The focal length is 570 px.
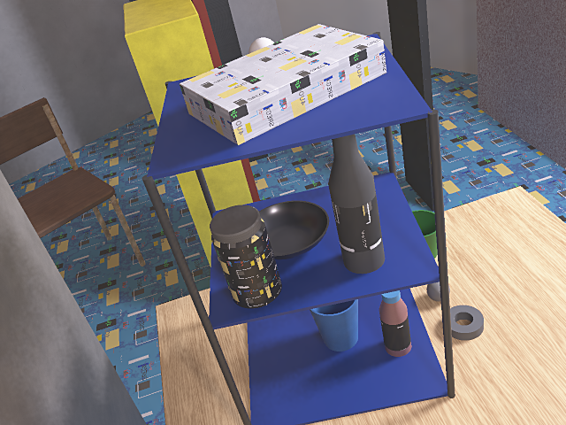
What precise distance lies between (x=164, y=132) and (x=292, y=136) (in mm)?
183

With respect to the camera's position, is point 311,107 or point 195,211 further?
point 195,211

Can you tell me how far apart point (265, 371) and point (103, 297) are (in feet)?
6.377

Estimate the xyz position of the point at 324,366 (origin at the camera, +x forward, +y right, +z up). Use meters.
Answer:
(1.003, 0.072, -0.269)

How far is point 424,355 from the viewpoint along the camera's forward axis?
3.204ft

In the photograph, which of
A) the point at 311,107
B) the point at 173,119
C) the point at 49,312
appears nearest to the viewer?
the point at 311,107

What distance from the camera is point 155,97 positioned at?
1946 millimetres

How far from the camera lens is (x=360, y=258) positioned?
0.791 m

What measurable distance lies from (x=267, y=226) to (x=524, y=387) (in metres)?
0.475

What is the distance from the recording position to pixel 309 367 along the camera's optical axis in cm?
100.6

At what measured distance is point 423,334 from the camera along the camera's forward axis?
1.014 meters

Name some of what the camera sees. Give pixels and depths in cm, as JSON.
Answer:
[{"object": "bottle", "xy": [394, 324], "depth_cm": 94.0}, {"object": "bowl", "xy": [294, 227], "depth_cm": 92.4}, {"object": "box", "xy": [282, 81], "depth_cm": 67.3}]

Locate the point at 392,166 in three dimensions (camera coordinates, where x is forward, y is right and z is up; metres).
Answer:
(0.991, 0.189, 0.080)

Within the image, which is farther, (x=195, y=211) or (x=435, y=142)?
(x=195, y=211)

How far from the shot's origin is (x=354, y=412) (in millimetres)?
916

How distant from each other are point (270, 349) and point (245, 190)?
121.4 cm

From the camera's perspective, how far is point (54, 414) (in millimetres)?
909

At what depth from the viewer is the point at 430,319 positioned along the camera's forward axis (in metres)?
1.045
